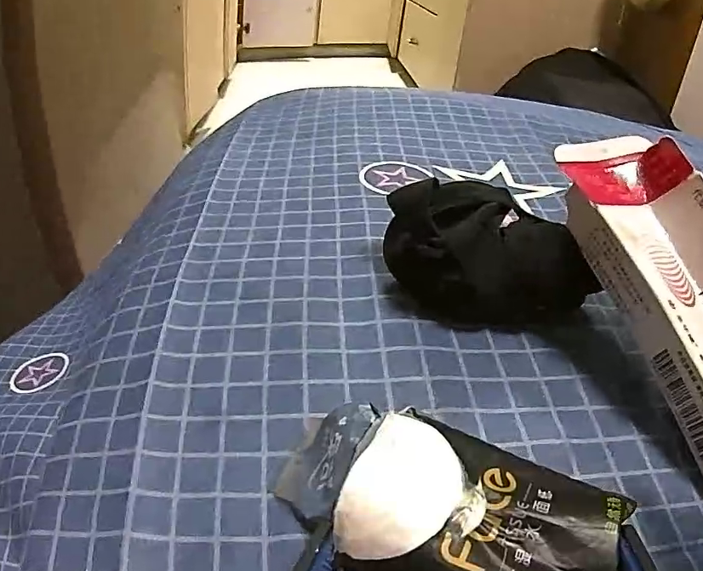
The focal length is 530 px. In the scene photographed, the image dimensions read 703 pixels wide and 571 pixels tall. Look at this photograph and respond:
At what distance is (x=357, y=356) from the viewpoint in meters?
0.18

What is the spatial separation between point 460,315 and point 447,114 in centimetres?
25.0

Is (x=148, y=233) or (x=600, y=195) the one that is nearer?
(x=600, y=195)

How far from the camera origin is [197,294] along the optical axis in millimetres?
212

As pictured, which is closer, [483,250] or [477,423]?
[477,423]

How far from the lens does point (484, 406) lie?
16.2 cm

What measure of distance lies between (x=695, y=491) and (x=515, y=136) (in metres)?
0.29

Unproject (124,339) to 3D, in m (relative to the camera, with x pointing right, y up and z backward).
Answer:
(-0.091, -0.016, -0.194)

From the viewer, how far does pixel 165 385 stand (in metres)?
0.17

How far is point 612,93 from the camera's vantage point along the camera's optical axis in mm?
1235

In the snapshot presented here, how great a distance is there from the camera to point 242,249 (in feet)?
0.78

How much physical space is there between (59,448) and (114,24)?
0.87m

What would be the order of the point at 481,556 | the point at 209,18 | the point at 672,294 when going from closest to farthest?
1. the point at 481,556
2. the point at 672,294
3. the point at 209,18

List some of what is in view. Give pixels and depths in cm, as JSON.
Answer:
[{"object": "crumpled black cloth", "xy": [479, 264], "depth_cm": 18.1}, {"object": "kitchen doorway", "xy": [297, 73], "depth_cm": 258.8}, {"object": "blue checked cloth", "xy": [181, 349], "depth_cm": 18.7}, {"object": "black tissue pack", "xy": [488, 570], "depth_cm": 9.3}]

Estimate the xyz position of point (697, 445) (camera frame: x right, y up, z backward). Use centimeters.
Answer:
(11.0, -4.8, -13.5)

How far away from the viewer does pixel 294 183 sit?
0.29 metres

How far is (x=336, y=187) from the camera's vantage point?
284 mm

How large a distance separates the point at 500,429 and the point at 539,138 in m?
0.27
